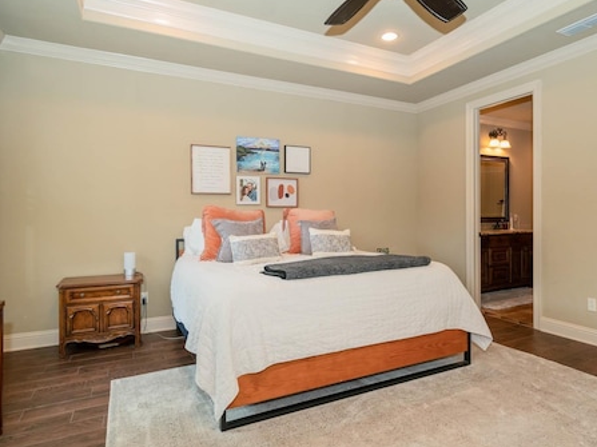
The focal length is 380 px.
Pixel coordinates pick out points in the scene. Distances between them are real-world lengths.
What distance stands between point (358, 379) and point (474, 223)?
272cm

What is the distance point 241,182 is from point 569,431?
349 centimetres

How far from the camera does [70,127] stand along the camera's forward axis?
144 inches

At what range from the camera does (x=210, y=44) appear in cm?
349

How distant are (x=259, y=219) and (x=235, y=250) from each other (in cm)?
62

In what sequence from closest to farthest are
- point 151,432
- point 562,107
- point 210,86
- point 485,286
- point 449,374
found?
point 151,432
point 449,374
point 562,107
point 210,86
point 485,286

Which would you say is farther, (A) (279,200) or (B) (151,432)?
(A) (279,200)

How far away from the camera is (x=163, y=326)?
394 centimetres

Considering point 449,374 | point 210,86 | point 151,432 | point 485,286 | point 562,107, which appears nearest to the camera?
point 151,432

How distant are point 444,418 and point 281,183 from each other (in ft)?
9.85

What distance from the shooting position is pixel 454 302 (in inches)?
107

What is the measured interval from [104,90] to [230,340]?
2.95 m

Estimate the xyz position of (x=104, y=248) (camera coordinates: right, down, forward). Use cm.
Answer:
(-183, 24, 375)

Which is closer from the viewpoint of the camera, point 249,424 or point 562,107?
point 249,424

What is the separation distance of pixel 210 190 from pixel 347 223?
5.79 ft

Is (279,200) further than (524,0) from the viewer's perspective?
Yes

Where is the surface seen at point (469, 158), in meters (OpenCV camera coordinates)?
(2.05, -0.78, 4.49)

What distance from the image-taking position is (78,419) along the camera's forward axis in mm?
2254

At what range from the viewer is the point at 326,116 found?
4740 millimetres

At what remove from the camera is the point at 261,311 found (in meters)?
2.14

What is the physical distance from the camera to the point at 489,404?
2243 millimetres

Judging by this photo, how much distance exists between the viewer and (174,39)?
3393 millimetres

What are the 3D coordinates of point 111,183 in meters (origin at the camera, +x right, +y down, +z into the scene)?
(-1.78, -0.38, 3.78)
